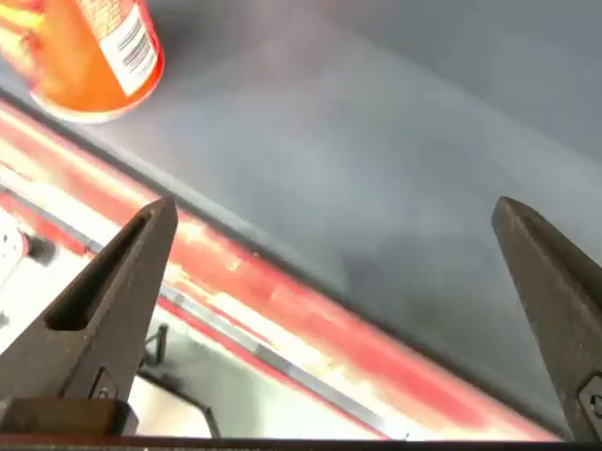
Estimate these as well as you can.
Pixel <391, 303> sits 7.4 in from the camera.
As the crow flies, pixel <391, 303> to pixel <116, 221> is 5.3 in.
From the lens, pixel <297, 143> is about 8.5 in away.
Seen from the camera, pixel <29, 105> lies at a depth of 8.2 in.
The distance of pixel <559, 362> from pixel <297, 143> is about 6.1 in.
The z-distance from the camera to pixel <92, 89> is 7.4 in.
